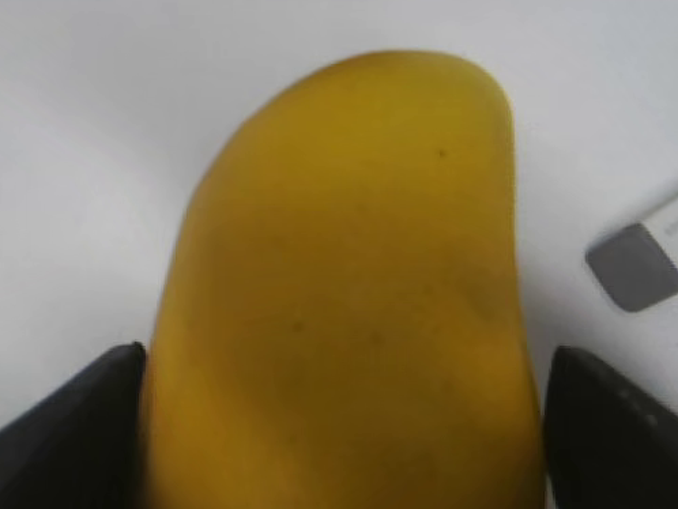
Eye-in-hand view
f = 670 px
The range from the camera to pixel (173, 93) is 0.149 metres.
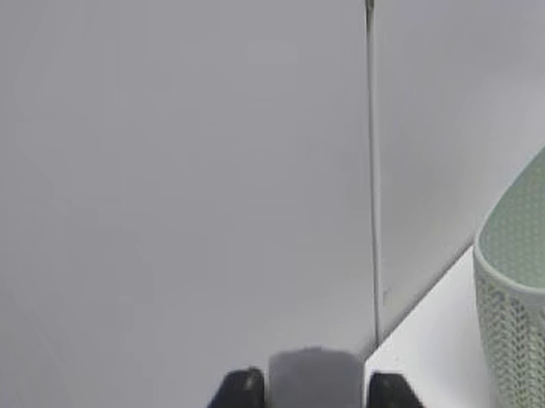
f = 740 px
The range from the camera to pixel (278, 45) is 0.266 metres.
